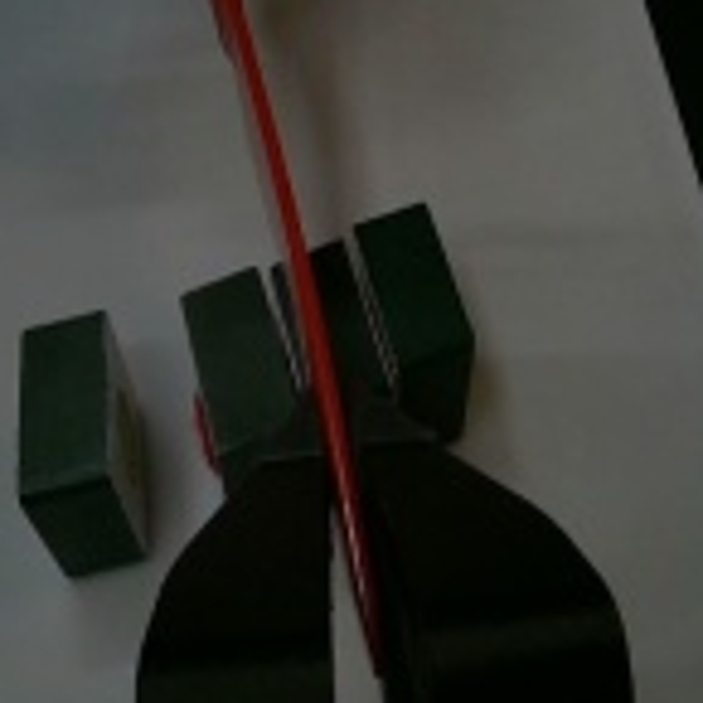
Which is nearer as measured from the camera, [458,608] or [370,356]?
[458,608]

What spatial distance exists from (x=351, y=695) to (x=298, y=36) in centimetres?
16.5

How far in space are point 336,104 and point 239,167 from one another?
3.6cm

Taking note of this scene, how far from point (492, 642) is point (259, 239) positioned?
0.156 meters

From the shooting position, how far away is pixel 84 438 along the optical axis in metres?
0.156

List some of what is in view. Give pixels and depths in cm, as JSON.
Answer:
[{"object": "single block", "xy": [70, 438], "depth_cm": 15.6}, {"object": "white cutting board", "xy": [632, 215], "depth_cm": 21.9}]

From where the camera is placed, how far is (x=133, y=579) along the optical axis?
0.585ft

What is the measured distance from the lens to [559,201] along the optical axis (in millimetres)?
222

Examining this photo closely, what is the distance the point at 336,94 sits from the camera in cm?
24.3

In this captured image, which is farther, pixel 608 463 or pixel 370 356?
pixel 608 463

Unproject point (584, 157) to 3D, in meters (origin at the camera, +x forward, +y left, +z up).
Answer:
(0.229, -0.071, 0.045)

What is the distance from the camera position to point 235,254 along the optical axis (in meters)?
0.217

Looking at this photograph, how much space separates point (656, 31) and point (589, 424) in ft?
0.395

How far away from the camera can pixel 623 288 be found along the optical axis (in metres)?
0.209

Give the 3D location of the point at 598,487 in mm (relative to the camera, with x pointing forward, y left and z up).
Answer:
(185, -60, -25)

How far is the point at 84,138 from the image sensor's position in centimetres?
23.8

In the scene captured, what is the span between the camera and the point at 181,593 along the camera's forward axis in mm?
82

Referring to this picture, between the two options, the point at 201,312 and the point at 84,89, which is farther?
the point at 84,89
